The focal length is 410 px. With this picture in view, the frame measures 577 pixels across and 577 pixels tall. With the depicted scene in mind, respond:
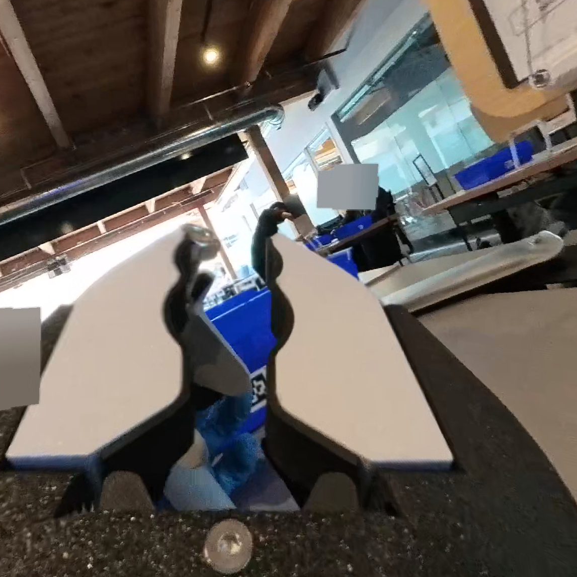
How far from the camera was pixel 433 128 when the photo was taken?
16.114 ft

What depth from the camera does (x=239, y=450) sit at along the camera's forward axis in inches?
8.80

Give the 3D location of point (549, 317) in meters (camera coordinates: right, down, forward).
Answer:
(0.185, 0.020, 0.331)

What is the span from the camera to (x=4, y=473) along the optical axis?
0.056m

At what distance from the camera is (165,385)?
0.236ft

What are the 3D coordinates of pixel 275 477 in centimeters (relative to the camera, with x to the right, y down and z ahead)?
(-1.2, 12.2, 27.2)

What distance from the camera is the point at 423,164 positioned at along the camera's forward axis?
3.851m

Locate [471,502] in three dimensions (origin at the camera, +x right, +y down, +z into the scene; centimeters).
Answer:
(2.4, 3.0, 6.3)

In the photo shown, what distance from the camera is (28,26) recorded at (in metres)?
2.850

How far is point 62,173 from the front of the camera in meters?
4.456

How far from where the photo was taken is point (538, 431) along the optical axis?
0.216 metres

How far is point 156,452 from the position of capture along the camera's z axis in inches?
2.68
